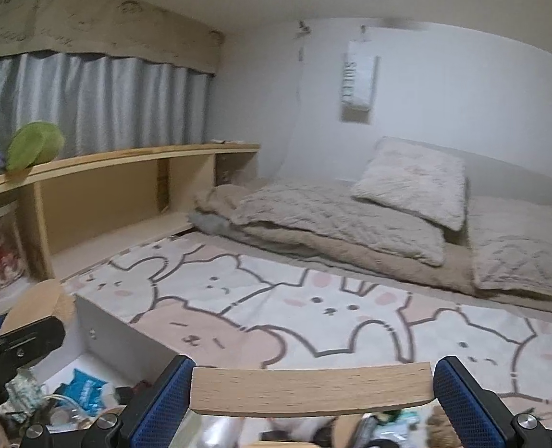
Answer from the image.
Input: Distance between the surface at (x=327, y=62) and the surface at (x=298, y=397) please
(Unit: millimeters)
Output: 1350 millimeters.
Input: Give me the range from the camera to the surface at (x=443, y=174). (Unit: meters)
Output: 0.897 meters.
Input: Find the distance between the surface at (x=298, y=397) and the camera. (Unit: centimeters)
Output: 9.5 centimeters.
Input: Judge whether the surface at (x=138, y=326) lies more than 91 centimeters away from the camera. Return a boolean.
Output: False
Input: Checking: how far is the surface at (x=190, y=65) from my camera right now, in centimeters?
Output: 124.0 centimeters.
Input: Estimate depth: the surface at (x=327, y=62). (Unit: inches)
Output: 46.1 inches.
